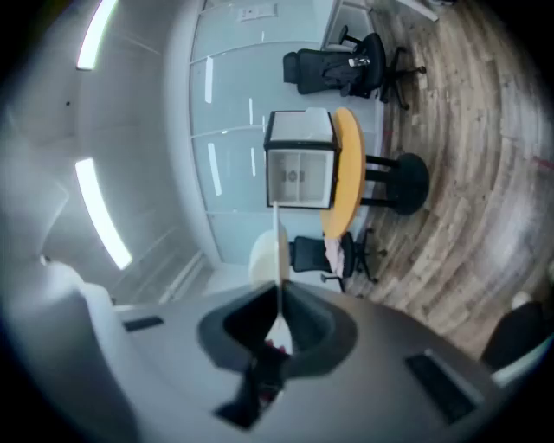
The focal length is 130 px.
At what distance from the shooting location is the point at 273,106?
1.11 m

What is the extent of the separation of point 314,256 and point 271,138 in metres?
1.45

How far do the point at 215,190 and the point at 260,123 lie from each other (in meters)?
1.04

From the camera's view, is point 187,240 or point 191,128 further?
point 187,240

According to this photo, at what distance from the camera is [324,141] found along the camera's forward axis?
0.67 metres

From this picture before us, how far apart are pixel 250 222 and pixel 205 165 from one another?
0.99 meters

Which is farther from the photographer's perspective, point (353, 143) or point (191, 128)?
point (191, 128)

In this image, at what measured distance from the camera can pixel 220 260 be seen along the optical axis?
231.6 centimetres

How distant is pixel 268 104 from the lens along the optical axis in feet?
3.63

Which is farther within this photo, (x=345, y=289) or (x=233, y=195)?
(x=345, y=289)

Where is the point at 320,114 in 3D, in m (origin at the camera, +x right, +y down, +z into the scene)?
(0.274, -0.680, 0.698)

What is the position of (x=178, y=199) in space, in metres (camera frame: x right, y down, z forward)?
(-1.631, -0.311, 1.811)

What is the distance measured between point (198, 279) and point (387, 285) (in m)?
2.88

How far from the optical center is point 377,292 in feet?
3.65

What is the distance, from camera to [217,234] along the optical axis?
2029 mm

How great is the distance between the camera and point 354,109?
3.288 feet

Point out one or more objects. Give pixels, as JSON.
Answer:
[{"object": "plate", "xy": [278, 251]}]

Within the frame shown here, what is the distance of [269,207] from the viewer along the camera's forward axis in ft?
3.00
